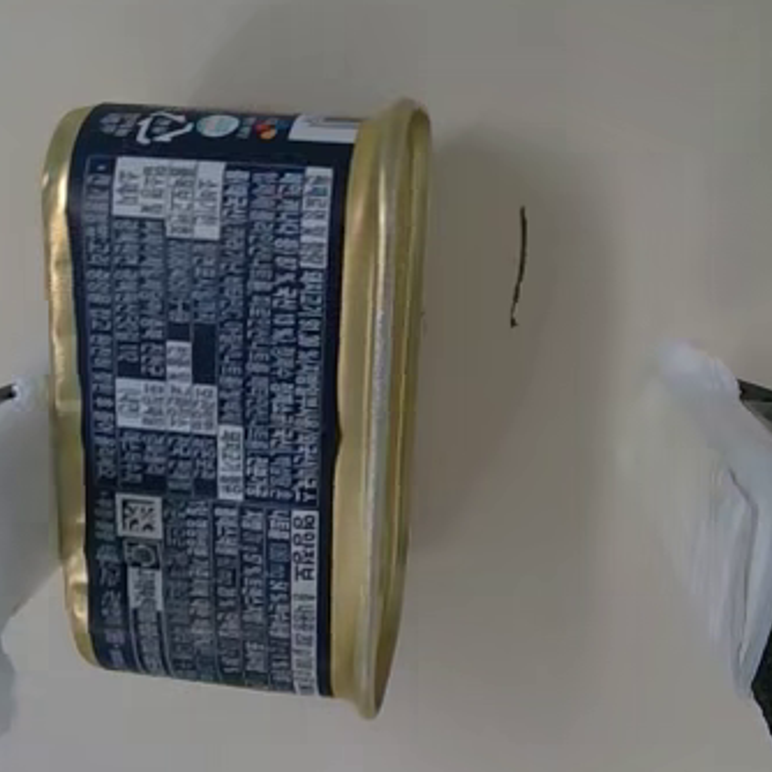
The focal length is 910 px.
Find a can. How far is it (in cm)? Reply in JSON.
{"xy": [236, 255], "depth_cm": 12.4}
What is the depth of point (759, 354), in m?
0.179
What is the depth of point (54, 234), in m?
0.126
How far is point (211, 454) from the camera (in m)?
0.131
